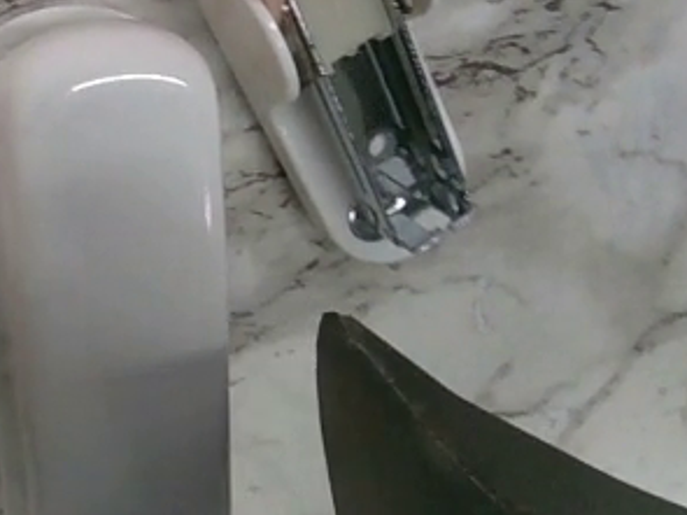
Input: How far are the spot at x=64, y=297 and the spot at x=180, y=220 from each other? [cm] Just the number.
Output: 1.7
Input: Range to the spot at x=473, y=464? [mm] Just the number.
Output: 93
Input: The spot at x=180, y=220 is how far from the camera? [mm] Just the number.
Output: 122
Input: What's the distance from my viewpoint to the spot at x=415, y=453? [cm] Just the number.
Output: 10.0
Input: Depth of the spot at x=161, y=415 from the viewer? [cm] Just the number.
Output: 12.8
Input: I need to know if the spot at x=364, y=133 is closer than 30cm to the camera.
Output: yes
